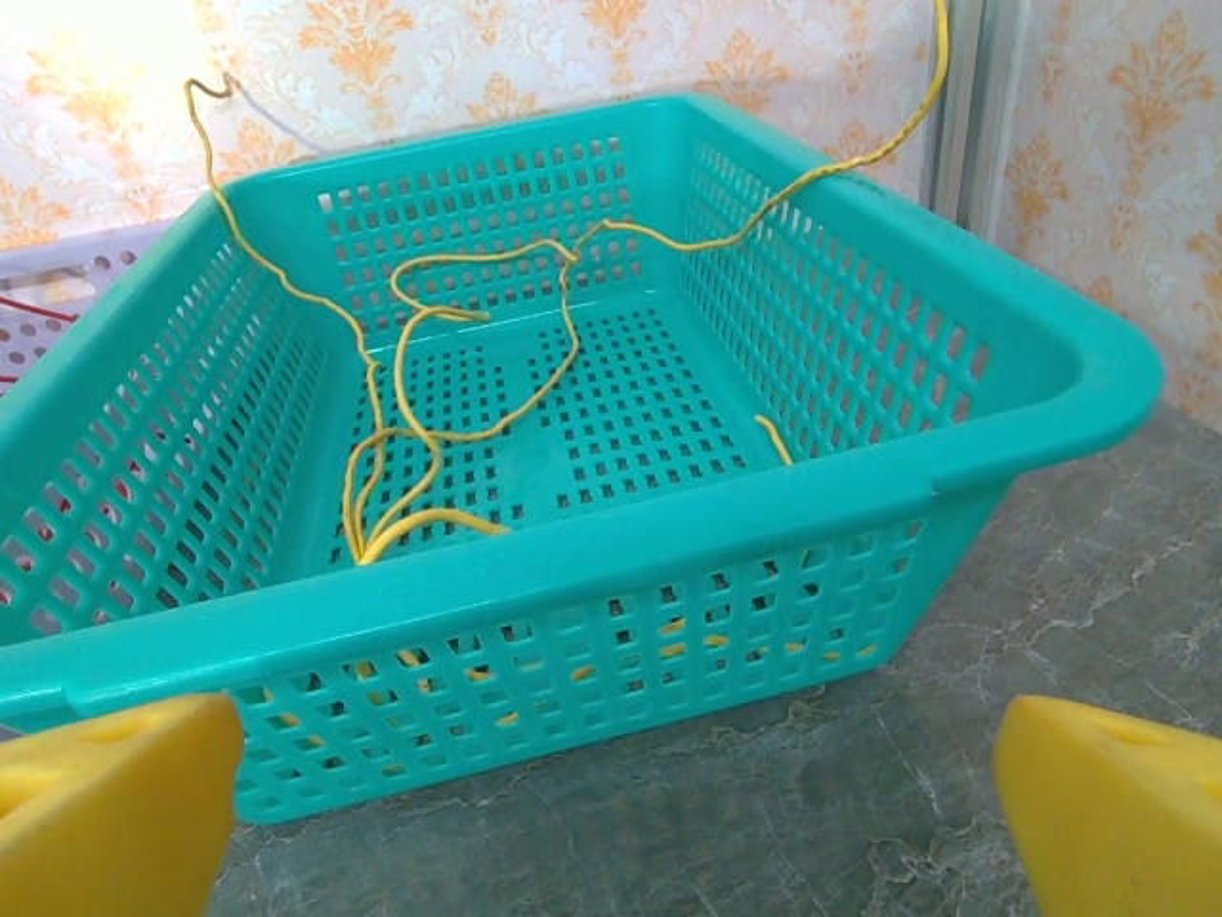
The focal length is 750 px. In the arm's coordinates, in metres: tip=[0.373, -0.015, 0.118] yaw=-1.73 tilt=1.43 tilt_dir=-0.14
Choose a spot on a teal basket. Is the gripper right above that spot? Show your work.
Teal basket: pixel (676, 574)
Where the gripper would land: below the image
Error right in the image ≈ 0.008 m
Error up in the image ≈ 0.033 m
Image right, in the arm's axes = (cos(yaw), sin(yaw)) = (cos(-1.73), sin(-1.73)) = (-0.159, -0.987)
Image up, in the arm's axes = (-sin(yaw), cos(yaw)) = (0.987, -0.159)
Move = error right × image right + error up × image up = 0.008 × (-0.159, -0.987) + 0.033 × (0.987, -0.159) = (0.031, -0.013) m
Goal = tip + move = (0.373, -0.015) + (0.031, -0.013) = (0.404, -0.028) m
Length of the move = √(0.031² + (-0.013)²) = 0.034 m
Lined up (within 0.02 m)? 0.034 ≥ 0.02, so no
